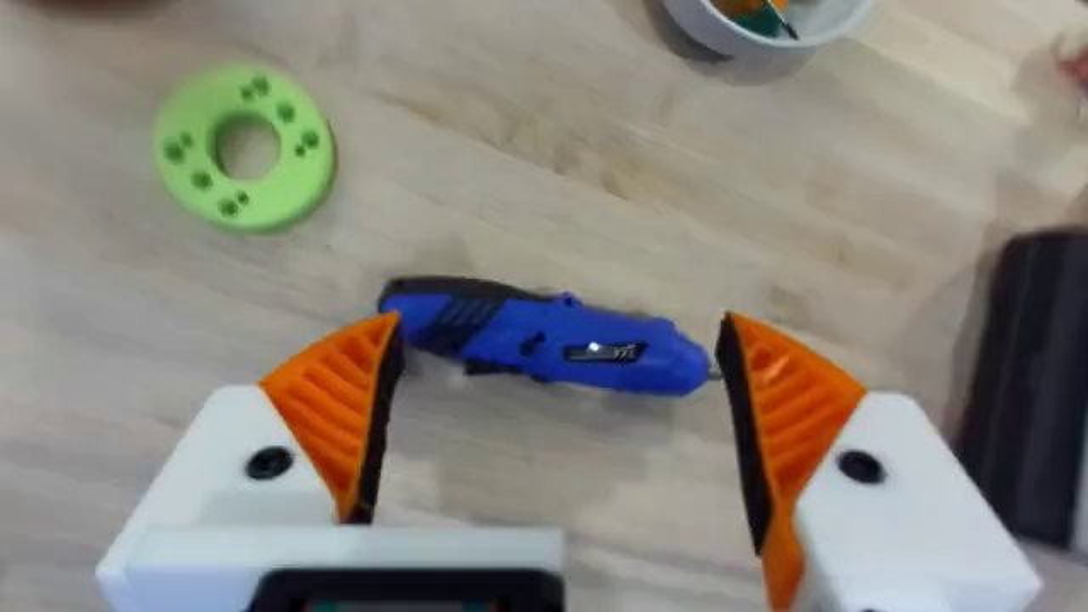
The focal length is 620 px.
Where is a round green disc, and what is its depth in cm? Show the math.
Location: (240, 92)
Edge pixels: (244, 67), (244, 230)
Span in the image = 230 - 67 = 163 px
True span ≈ 8.9 cm
Depth = focal length * true span / span in the image = 620 * 8.9 / 163 = 33.9 cm
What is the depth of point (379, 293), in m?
0.37
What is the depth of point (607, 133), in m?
0.41
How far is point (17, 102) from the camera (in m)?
0.33
